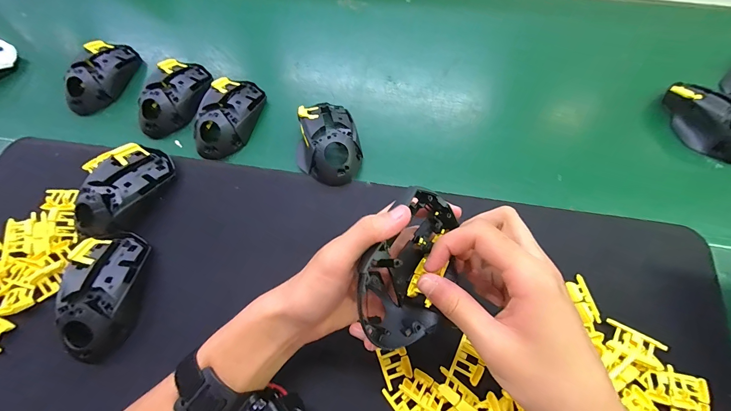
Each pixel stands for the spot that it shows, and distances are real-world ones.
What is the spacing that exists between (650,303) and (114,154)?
577 millimetres

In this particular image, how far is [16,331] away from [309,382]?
0.294 m

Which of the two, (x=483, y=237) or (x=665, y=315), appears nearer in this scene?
(x=483, y=237)

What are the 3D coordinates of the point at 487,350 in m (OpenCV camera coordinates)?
(0.075, 0.089, 0.197)

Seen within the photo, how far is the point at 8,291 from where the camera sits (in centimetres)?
32.6

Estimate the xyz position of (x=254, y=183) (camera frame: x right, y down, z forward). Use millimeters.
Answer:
(-130, -25, 377)

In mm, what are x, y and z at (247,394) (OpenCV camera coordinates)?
(-88, 142, 242)

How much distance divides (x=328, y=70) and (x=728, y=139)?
1.600ft

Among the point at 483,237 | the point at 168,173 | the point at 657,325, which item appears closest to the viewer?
the point at 483,237

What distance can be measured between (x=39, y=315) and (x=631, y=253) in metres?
0.603

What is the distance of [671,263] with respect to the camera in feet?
1.059

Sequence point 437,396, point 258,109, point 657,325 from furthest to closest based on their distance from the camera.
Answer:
point 258,109 → point 657,325 → point 437,396

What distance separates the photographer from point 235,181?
0.374 metres

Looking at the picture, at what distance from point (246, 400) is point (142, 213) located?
231 mm

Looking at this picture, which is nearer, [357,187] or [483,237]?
[483,237]

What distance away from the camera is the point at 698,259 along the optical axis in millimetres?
319

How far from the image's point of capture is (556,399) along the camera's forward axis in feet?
0.581

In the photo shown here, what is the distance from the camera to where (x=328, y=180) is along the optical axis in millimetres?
361

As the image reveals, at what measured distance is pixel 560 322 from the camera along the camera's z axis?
0.593ft

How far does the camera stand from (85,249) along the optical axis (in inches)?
12.70

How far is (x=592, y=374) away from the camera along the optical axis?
18.0 cm

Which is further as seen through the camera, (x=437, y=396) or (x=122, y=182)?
(x=122, y=182)

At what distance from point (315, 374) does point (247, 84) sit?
1.173ft
